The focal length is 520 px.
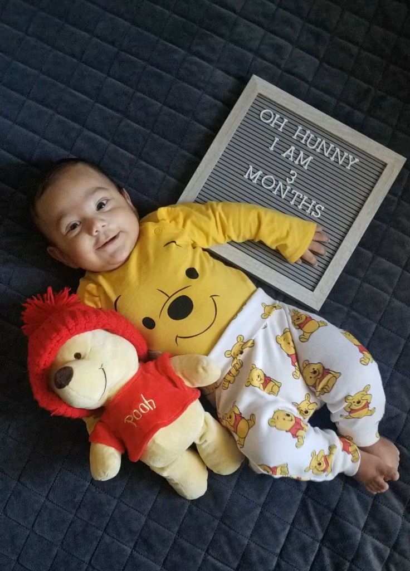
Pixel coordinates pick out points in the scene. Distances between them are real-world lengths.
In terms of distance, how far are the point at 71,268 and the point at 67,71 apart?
425 millimetres

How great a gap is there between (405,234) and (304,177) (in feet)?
0.76

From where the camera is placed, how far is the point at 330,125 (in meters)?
1.05

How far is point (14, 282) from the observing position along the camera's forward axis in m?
1.01

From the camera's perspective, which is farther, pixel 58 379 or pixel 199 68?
pixel 199 68

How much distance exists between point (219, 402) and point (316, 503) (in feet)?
0.85

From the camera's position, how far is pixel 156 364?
2.93 feet

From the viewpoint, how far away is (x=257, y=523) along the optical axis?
36.8 inches

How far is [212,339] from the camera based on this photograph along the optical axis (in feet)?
3.04

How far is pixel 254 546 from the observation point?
3.04ft

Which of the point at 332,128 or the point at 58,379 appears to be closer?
the point at 58,379

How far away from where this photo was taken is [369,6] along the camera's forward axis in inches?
42.9

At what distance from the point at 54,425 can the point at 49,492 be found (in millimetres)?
119

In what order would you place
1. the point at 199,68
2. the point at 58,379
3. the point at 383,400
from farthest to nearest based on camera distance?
the point at 199,68 → the point at 383,400 → the point at 58,379

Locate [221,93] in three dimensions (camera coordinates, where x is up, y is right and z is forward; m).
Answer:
(0.40, 0.04, 1.08)

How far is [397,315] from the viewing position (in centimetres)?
101

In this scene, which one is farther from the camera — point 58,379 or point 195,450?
point 195,450

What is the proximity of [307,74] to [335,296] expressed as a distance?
0.47 metres

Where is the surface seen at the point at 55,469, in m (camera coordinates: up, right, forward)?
(-0.34, -0.27, 0.96)

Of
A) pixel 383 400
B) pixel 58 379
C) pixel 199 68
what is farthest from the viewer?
pixel 199 68

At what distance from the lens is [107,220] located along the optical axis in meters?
0.93

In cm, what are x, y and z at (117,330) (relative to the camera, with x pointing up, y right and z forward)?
(-8, -15, 86)

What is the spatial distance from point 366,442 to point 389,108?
668 millimetres
